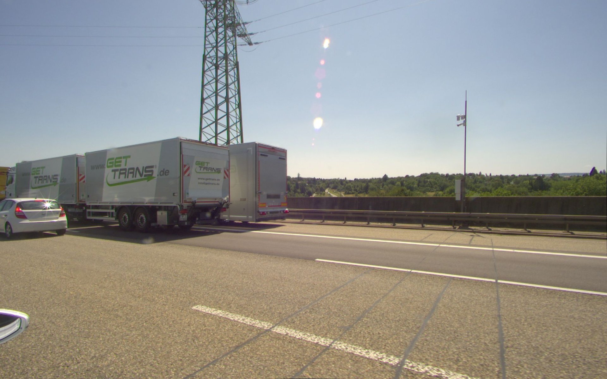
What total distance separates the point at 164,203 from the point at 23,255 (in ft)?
15.4

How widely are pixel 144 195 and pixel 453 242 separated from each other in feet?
39.5

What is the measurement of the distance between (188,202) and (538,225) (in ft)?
47.0

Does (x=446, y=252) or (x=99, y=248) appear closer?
(x=446, y=252)

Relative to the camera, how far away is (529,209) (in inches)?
520

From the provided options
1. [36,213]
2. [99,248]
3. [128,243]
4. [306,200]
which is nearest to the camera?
[99,248]

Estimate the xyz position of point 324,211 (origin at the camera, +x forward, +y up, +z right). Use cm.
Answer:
(1699, -86, 115)

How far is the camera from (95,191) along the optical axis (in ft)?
49.1

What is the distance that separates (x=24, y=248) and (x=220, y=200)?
637 cm

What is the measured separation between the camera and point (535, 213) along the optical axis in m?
13.1

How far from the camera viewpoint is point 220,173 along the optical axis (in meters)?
13.4

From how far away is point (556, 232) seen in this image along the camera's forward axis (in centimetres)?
1202

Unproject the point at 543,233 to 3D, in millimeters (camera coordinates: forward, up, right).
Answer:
(12026, -1410, 9303)

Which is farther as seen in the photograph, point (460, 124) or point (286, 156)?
point (286, 156)

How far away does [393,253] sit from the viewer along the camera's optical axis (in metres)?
8.31

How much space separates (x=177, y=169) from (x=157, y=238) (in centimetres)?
259

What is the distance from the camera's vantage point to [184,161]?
11.7 meters

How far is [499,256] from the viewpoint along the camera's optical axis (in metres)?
7.88

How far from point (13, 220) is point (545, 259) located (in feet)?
55.7

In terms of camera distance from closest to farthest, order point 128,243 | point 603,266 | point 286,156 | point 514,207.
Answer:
point 603,266, point 128,243, point 514,207, point 286,156

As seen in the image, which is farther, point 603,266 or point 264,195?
point 264,195

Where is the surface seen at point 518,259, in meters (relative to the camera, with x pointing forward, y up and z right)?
(7.49, -1.49, 5.18)

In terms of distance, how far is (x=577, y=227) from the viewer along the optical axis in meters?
12.4
